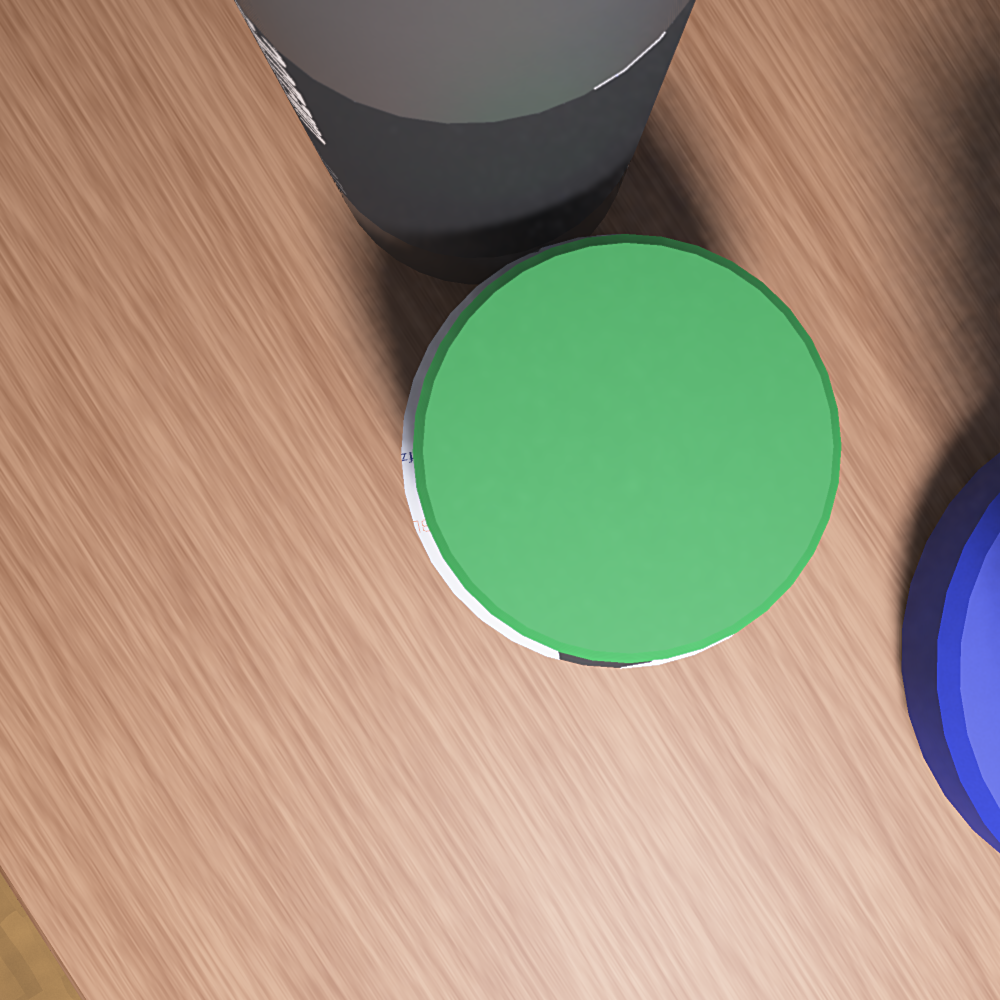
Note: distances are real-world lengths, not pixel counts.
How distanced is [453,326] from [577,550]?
0.05 metres

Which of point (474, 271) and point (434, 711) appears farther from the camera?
point (434, 711)

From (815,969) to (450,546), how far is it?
172 millimetres

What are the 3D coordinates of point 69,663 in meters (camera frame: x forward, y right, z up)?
(0.338, -0.109, -0.041)

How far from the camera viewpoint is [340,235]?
337 millimetres

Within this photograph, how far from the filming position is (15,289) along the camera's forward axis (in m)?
0.34

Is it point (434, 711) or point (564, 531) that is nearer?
point (564, 531)

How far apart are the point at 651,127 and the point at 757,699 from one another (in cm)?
14.7

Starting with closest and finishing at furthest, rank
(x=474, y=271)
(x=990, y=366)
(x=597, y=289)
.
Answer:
1. (x=597, y=289)
2. (x=474, y=271)
3. (x=990, y=366)

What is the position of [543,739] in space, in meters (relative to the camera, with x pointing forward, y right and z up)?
(0.338, 0.011, -0.061)

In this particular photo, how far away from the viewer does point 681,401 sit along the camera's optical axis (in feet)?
0.79

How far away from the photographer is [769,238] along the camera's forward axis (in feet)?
1.11

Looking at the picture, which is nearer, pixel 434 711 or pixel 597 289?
pixel 597 289

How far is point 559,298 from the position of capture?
9.52 inches

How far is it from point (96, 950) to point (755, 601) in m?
0.20

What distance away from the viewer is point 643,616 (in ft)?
0.80

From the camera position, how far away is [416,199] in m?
0.24

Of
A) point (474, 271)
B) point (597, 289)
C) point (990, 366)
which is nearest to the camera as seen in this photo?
point (597, 289)

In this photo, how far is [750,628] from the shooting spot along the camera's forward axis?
0.34 metres

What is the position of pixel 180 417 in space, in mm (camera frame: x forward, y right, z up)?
(337, -81, 21)

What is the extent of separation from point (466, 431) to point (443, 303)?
0.10 m

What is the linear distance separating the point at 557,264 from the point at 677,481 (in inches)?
1.77

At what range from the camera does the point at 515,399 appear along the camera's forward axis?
0.24m
